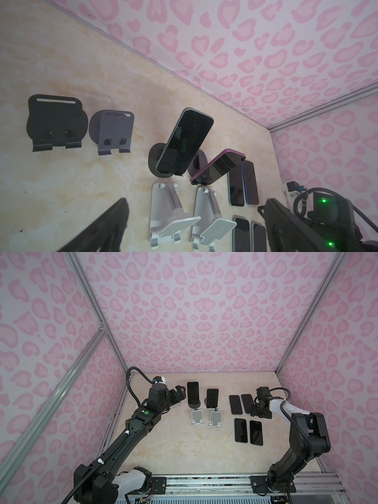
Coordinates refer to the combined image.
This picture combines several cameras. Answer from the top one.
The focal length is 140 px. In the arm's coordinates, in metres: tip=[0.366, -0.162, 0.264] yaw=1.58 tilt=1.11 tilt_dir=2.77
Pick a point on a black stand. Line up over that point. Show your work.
Black stand: pixel (55, 122)
Spot straight below the gripper: (113, 211)
Error right in the image ≈ -0.122 m
Error up in the image ≈ 0.115 m
Image right, in the arm's axes = (cos(yaw), sin(yaw)) = (cos(1.58), sin(1.58)) = (-0.009, 1.000)
Image up, in the arm's axes = (-sin(yaw), cos(yaw)) = (-1.000, -0.009)
Move = error right * image right + error up * image up = -0.122 * (-0.009, 1.000) + 0.115 * (-1.000, -0.009) = (-0.114, -0.123) m
Goal = tip + move = (0.366, -0.162) + (-0.114, -0.123) = (0.252, -0.285) m
Distance to move = sqrt((-0.114)^2 + (-0.123)^2) = 0.168 m
Lined up before moving (within 0.02 m)? 0.168 >= 0.02, so no
